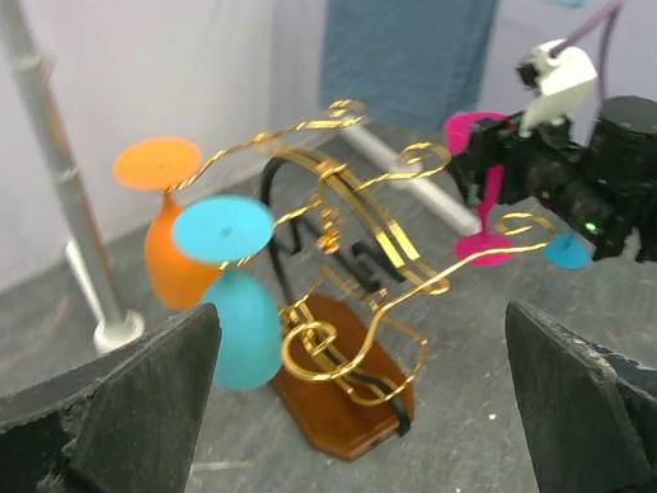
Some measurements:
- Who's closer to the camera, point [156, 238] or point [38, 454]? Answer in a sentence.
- Point [38, 454] is closer.
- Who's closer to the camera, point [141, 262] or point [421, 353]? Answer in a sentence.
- Point [421, 353] is closer.
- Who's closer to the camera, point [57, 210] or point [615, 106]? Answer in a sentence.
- Point [615, 106] is closer.
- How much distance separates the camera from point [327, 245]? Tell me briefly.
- 465 millimetres from the camera.
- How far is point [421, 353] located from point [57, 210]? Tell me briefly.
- About 518 millimetres, straight-line.
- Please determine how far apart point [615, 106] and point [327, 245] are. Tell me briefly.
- Close to 265 millimetres.
